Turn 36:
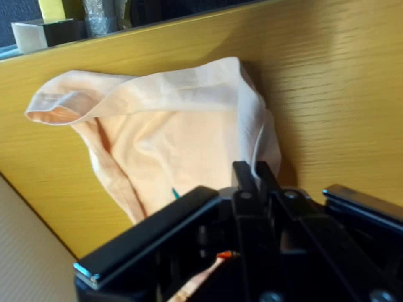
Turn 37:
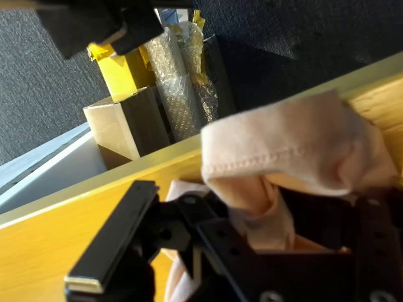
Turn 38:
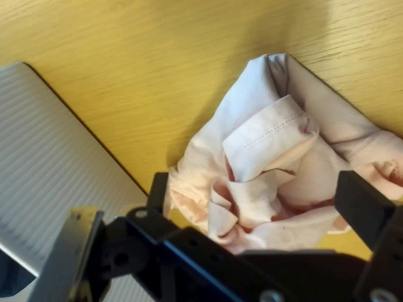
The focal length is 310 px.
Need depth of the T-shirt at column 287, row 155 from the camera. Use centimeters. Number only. 25.3
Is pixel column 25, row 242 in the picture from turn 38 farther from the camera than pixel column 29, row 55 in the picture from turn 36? no
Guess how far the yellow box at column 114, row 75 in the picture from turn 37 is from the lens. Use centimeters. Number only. 61.2
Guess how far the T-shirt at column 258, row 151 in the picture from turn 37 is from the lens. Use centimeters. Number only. 11.7
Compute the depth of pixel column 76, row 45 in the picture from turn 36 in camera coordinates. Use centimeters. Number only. 27.0
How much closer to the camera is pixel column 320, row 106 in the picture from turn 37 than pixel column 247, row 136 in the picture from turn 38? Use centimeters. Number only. 13.1
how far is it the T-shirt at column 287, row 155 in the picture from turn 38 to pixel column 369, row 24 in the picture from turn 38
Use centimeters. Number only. 11.7
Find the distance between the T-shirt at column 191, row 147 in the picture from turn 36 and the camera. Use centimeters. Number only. 28.0
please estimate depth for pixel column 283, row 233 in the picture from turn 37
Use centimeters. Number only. 12.9
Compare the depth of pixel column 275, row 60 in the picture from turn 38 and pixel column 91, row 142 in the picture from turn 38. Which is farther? pixel column 91, row 142 in the picture from turn 38
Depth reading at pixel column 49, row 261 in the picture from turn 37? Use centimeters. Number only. 23.2
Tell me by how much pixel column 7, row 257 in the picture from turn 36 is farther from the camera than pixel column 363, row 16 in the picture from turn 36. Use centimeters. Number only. 12.5
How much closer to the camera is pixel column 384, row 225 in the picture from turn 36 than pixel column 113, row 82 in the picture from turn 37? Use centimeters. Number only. 50.5
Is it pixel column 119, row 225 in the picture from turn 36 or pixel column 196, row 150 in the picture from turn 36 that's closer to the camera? pixel column 196, row 150 in the picture from turn 36
